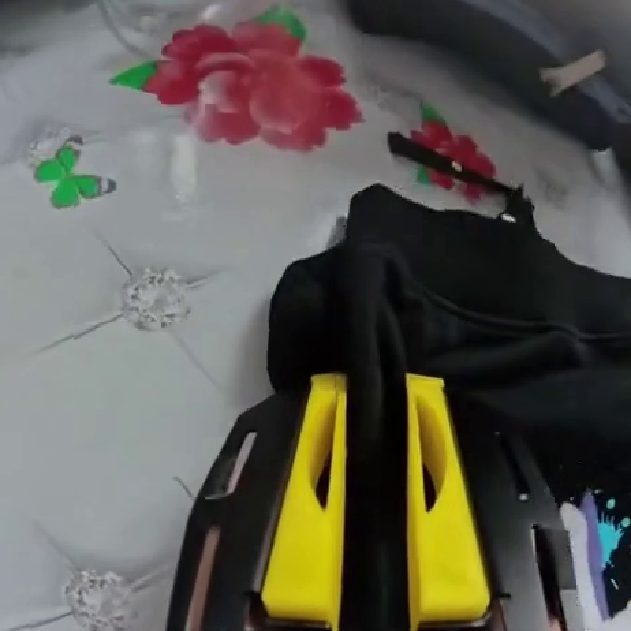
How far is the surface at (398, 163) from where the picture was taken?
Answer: ~26.3 centimetres
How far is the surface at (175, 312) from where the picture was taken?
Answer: ~18.6 centimetres
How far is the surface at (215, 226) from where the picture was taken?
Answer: ~20.7 centimetres
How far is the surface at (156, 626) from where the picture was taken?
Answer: ~13.4 centimetres
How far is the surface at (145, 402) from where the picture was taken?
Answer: ~16.9 centimetres
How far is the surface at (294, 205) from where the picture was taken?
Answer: ~22.6 centimetres
